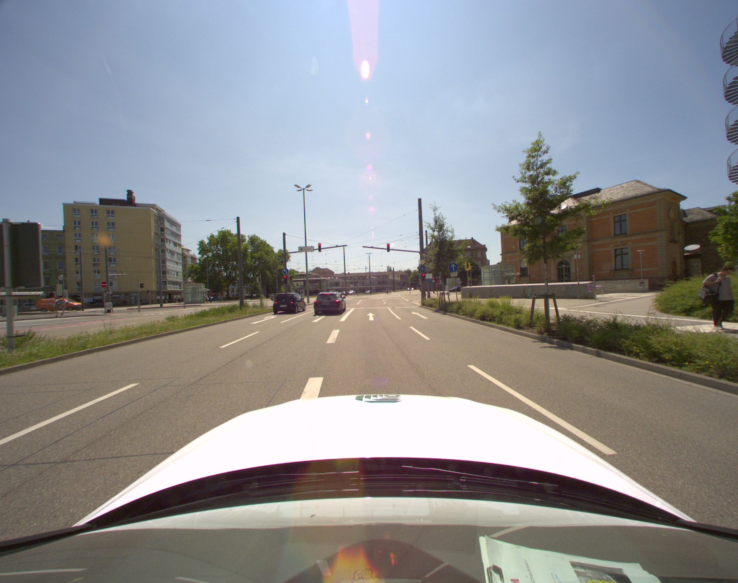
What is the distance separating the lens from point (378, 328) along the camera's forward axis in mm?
11316

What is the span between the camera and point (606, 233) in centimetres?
3509

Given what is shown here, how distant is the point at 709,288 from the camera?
772 centimetres

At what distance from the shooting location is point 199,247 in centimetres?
7818

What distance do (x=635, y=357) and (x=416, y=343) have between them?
467 cm

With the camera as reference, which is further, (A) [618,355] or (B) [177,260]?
(B) [177,260]

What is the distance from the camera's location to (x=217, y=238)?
247ft

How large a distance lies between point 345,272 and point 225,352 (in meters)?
69.1

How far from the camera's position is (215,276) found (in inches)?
2976

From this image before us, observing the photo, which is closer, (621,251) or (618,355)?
(618,355)

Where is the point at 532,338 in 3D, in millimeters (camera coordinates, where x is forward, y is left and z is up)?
(8276, -4754, -1428)

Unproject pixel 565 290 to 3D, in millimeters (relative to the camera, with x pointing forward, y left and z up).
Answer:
(22607, -15631, -35)

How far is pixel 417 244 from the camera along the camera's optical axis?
28969mm

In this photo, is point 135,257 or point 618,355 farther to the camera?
point 135,257

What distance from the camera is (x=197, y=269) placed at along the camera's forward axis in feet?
248

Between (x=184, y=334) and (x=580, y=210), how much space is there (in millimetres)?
13900

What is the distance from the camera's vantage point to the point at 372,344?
7885mm

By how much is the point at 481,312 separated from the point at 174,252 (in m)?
88.2

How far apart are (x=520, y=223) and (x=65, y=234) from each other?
89479mm

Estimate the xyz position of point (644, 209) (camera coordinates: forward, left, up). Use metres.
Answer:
(31.98, -31.29, 9.24)

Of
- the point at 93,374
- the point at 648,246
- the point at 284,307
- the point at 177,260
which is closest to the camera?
the point at 93,374

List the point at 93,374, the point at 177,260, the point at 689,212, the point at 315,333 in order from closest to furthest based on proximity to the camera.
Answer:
the point at 93,374 < the point at 315,333 < the point at 689,212 < the point at 177,260

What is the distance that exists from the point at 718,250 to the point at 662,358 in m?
12.7
